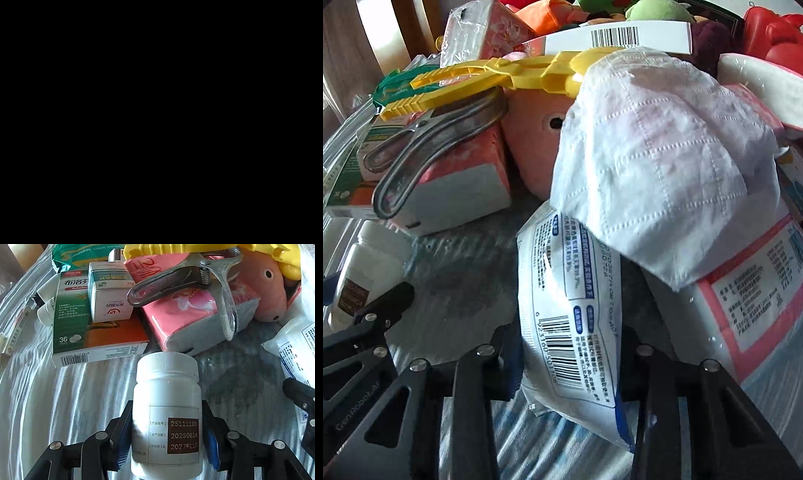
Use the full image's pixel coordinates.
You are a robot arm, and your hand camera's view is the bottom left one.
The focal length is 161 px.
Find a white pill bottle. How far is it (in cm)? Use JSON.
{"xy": [168, 400], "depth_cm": 8.5}
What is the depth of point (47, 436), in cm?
12.0
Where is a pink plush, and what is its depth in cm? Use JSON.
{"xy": [267, 288], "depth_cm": 12.5}
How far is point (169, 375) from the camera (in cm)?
9.2
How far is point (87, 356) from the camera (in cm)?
12.0
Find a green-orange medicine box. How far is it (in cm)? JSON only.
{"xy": [87, 330], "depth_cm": 12.2}
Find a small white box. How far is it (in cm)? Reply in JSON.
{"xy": [110, 294], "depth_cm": 11.2}
